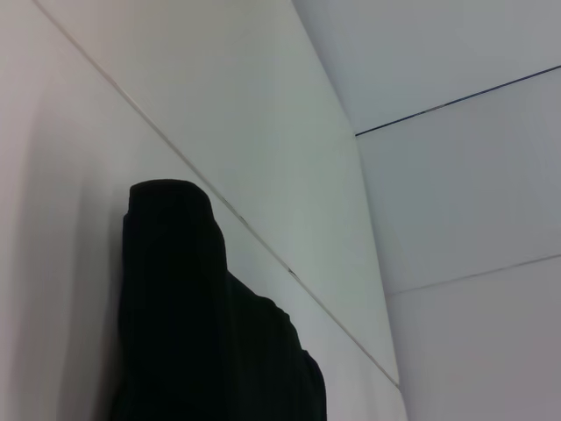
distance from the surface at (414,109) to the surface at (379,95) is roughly 75 mm
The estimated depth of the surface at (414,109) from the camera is 1044 mm.
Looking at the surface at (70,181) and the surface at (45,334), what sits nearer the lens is the surface at (45,334).
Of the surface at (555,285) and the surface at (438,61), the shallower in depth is the surface at (555,285).
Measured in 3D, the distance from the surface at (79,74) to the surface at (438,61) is 823 mm.
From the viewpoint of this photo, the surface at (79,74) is 302 mm away.
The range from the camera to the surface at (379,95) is 1036 mm.
